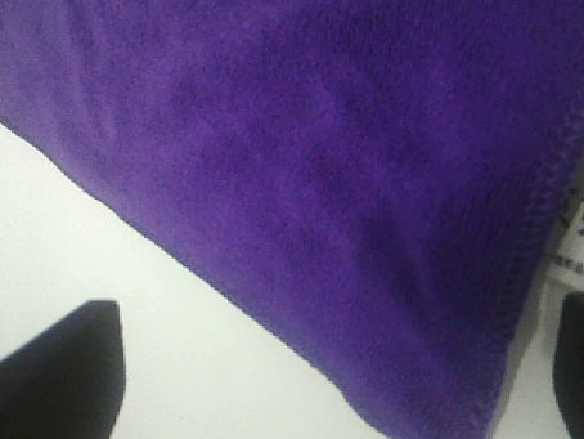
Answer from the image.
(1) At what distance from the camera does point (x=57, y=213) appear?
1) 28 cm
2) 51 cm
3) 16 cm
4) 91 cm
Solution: 1
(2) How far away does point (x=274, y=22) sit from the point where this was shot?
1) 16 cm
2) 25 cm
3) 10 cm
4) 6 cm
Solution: 1
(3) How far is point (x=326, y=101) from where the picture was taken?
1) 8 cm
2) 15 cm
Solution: 2
